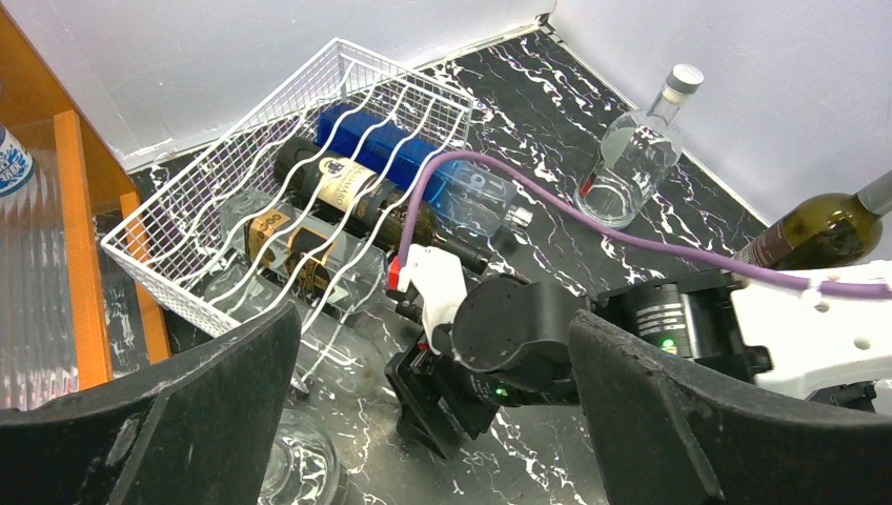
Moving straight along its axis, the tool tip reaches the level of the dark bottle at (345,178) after 34.2 centimetres.
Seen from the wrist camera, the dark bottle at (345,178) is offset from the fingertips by 10.9 centimetres left.
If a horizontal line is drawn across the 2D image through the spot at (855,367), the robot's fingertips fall above it.
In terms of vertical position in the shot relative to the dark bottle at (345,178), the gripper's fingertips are further down.
